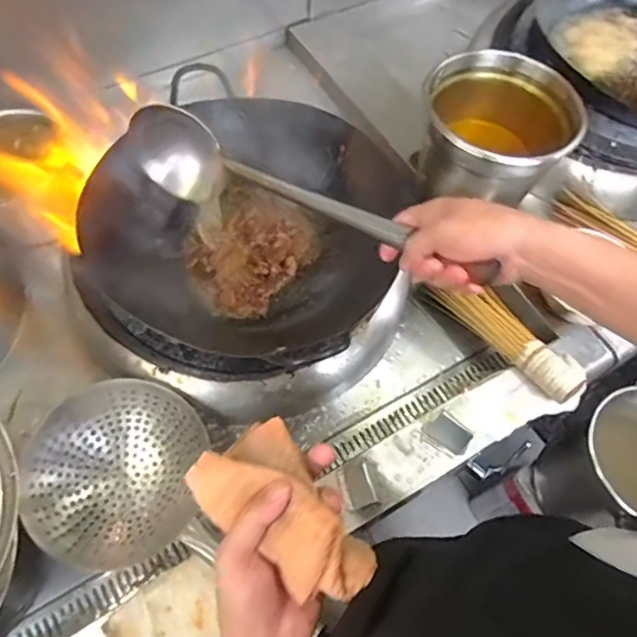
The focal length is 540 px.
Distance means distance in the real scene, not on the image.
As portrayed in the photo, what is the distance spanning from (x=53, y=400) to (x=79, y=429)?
0.10 meters

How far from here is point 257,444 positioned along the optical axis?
16.10 inches

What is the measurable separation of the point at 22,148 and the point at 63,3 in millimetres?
323

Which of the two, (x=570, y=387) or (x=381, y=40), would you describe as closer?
(x=570, y=387)

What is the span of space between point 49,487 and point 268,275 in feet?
1.30

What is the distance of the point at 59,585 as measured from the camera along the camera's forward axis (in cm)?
77.4

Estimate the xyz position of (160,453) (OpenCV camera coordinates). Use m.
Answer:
(-0.219, 0.187, 0.743)

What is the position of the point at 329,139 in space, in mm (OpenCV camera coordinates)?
(16, -272, 814)

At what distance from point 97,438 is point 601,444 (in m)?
0.90

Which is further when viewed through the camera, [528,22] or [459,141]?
[528,22]

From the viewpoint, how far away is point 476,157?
0.75m

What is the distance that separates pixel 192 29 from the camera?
3.551 feet

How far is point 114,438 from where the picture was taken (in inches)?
29.10

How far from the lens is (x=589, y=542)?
33.8 centimetres

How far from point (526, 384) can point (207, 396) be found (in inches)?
18.10

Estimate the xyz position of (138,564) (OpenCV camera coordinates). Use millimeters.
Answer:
(-233, 319, 695)

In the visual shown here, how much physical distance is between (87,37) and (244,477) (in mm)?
994

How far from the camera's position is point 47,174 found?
70.3 cm

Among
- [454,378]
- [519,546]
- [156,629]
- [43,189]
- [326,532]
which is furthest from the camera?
[454,378]

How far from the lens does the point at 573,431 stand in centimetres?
114.2

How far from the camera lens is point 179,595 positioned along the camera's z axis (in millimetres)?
636

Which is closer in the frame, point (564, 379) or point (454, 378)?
point (564, 379)

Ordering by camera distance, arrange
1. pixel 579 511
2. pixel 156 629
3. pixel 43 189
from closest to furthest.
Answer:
pixel 156 629
pixel 43 189
pixel 579 511
